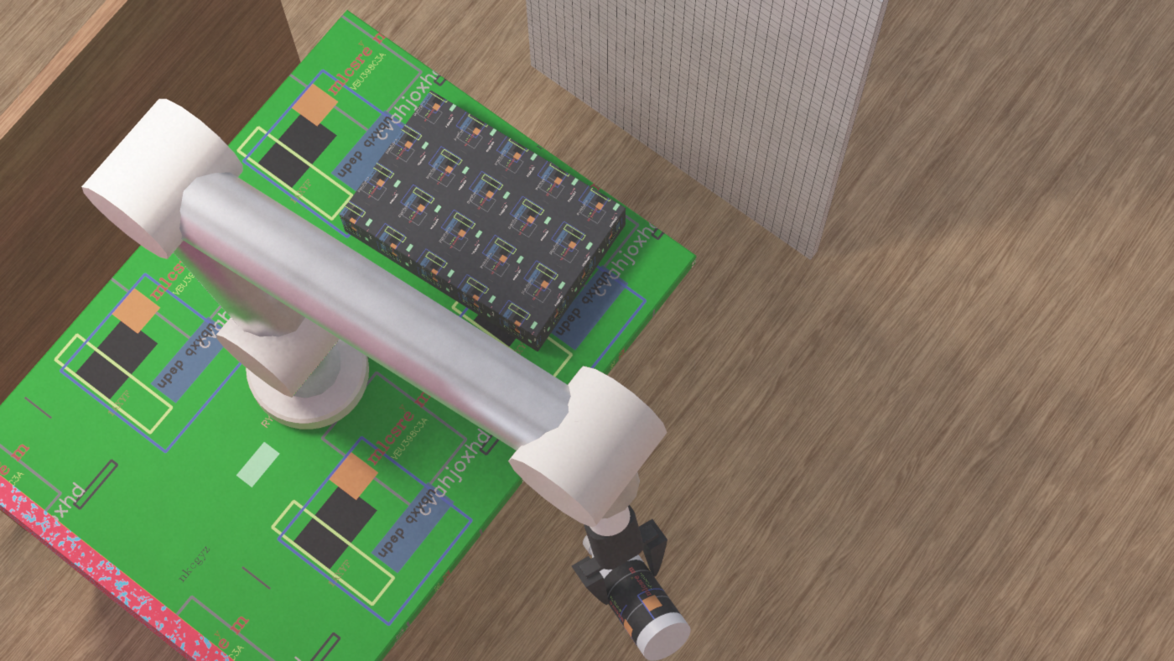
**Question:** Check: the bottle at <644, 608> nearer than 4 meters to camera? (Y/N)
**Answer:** Y

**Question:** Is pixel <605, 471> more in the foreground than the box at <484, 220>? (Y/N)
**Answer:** Y

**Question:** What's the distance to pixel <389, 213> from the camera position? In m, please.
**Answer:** The picture puts pixel <389, 213> at a depth of 2.5 meters.

